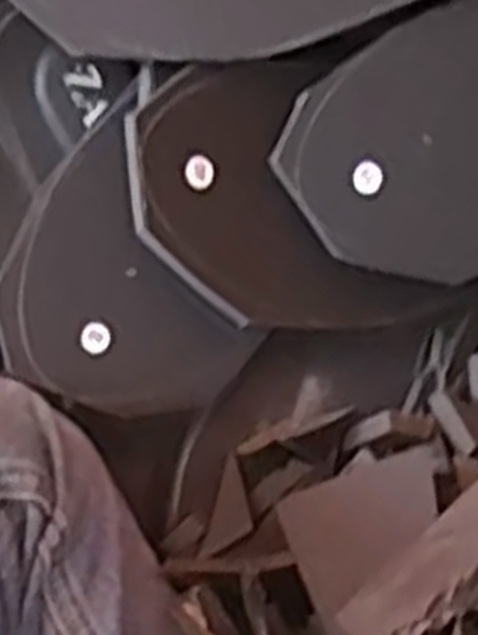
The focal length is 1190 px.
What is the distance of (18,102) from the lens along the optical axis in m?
0.476

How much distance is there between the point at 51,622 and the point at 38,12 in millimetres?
218

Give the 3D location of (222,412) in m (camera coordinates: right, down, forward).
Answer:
(-0.006, 0.039, 0.479)

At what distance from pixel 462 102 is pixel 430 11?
35 mm

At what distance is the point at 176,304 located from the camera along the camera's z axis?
467 mm

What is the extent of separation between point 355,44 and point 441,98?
3.8 cm

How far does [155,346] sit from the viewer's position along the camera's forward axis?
18.31 inches

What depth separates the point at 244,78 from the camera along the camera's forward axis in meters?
0.449

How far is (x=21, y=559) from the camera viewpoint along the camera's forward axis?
38.9cm

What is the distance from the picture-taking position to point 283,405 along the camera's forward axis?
48.4 centimetres

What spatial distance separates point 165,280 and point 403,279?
93mm

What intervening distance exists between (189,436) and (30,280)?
86mm

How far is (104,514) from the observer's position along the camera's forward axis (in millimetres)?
421

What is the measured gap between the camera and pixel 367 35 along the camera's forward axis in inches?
17.64

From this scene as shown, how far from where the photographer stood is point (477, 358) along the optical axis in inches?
19.45

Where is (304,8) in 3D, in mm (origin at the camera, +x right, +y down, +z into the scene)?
(25, -114, 447)

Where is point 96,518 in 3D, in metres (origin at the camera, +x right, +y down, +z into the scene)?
(-0.049, 0.070, 0.415)
